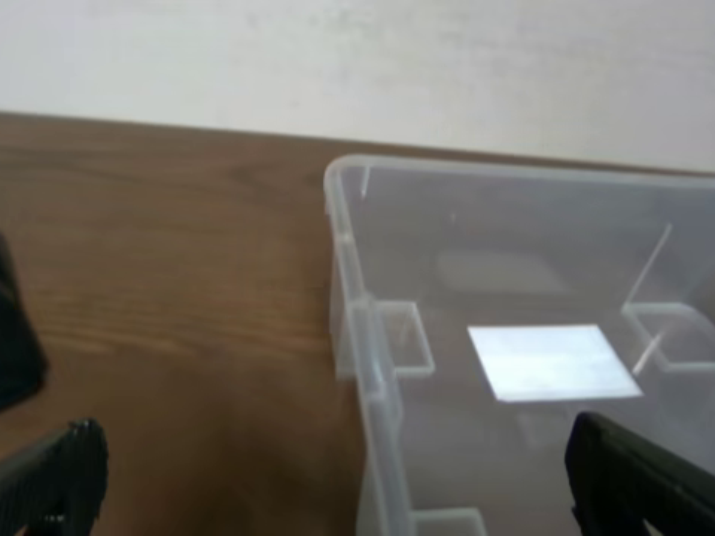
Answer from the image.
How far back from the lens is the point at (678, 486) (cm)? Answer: Depth: 6.8 cm.
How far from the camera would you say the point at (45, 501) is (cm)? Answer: It's roughly 7.3 cm from the lens.
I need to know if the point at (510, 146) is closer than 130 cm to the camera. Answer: Yes
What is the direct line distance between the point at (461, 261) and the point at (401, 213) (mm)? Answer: approx 71 mm
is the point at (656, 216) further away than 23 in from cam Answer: No
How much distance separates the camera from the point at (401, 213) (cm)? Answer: 36.0 cm from the camera.
